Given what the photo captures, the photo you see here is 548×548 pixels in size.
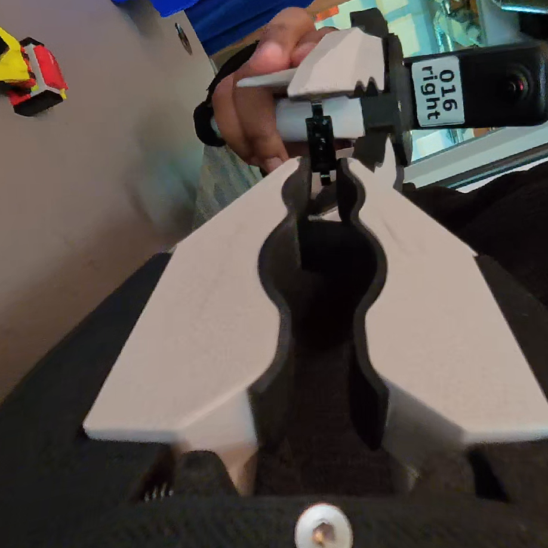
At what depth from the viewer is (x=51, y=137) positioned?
0.212 metres

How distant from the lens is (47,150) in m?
0.207

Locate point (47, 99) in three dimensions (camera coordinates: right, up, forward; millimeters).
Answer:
(-87, 71, 193)

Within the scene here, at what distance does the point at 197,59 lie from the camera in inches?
20.18

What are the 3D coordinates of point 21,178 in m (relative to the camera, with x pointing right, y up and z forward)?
(-0.091, 0.037, 0.186)

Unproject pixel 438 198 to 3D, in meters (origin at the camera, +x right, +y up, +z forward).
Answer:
(0.147, 0.069, 0.400)

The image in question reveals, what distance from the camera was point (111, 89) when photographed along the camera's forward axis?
28.3cm

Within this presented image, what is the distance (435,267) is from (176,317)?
4.8cm

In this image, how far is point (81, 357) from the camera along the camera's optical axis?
8.1 cm

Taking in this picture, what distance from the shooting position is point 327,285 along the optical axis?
34.4 centimetres

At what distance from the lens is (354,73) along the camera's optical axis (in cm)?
16.5

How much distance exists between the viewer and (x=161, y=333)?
83 millimetres

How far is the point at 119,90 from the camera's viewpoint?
29.3cm
